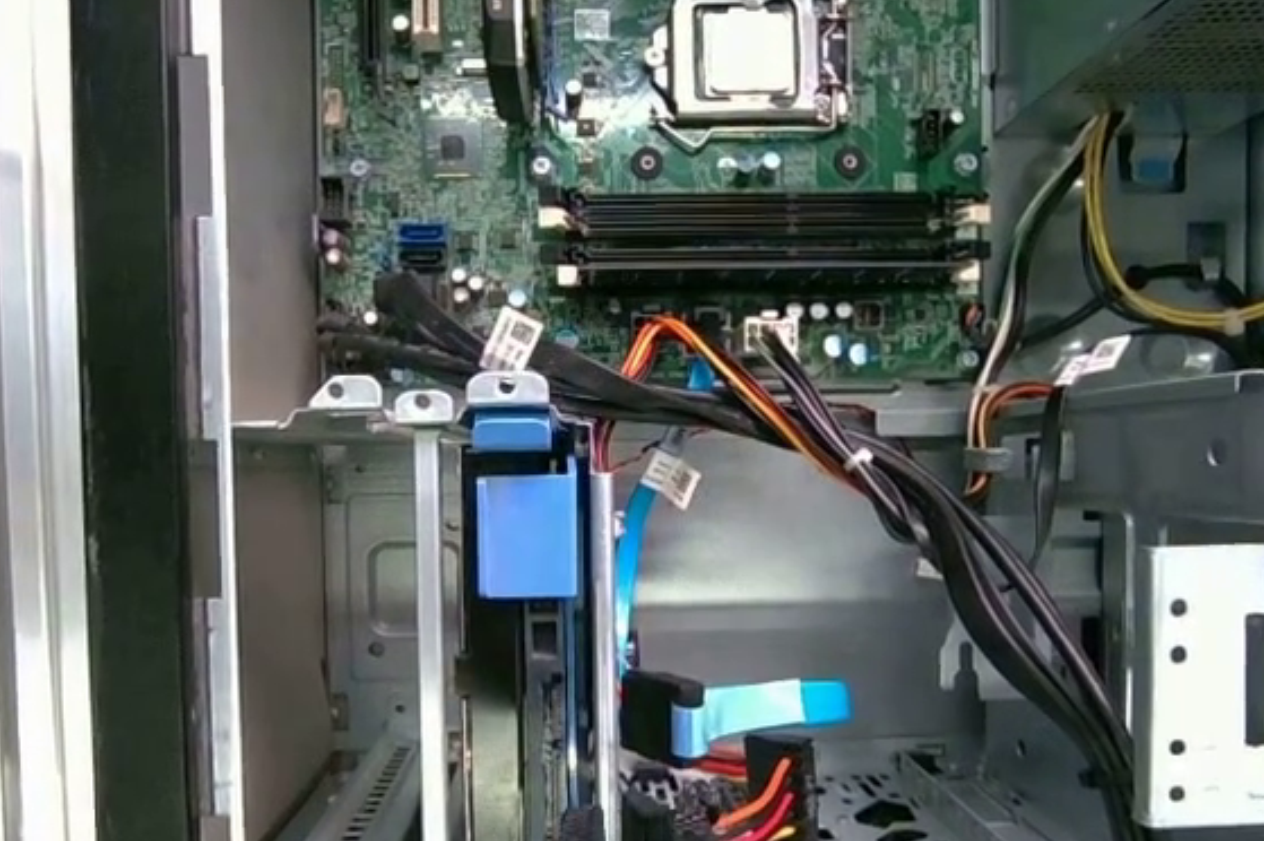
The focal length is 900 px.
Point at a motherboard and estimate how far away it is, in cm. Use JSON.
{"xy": [595, 134], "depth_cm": 32.5}
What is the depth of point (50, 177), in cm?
34.1
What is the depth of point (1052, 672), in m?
0.226
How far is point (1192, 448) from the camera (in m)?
0.222
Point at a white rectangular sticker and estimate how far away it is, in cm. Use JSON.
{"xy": [670, 473], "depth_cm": 29.7}
